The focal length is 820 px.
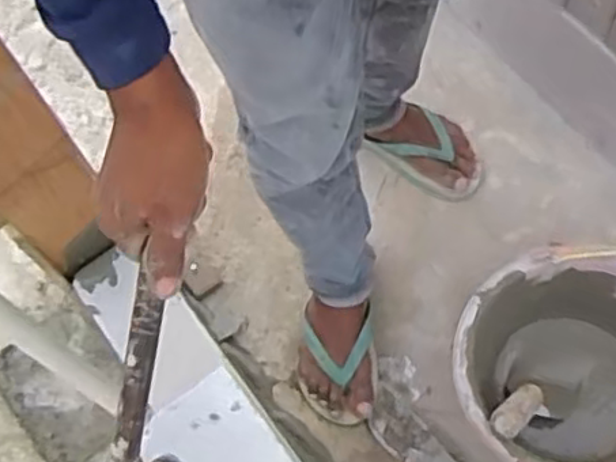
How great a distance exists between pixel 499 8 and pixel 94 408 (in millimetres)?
812

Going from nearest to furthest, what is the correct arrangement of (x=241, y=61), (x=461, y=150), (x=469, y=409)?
(x=241, y=61) < (x=469, y=409) < (x=461, y=150)

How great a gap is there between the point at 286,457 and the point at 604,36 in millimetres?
705

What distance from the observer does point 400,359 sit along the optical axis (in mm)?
1113

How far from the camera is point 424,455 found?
40.22 inches

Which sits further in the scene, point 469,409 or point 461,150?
point 461,150

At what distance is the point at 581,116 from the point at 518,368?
40.2 centimetres

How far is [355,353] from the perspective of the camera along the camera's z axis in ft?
3.542

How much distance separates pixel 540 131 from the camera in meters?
1.262

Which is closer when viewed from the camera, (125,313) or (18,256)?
(125,313)

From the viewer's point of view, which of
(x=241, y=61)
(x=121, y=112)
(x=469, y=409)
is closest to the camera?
(x=121, y=112)

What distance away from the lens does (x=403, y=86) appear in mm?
1118

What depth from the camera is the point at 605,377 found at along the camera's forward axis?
1.048 meters

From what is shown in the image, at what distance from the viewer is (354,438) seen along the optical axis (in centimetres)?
107.6

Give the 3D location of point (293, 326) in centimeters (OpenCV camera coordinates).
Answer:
(-2.1, 13.5, 114.8)

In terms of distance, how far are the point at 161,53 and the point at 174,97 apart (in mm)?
27

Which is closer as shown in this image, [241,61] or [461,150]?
[241,61]

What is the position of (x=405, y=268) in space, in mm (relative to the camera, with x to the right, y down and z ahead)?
(139, 53, 1158)

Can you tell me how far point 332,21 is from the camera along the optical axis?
65.2cm

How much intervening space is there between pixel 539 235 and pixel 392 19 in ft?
1.365

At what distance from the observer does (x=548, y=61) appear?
1181mm

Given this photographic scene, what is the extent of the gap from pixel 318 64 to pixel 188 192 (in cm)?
21.9

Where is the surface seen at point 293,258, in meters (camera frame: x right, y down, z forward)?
(-0.021, 0.041, 1.192)
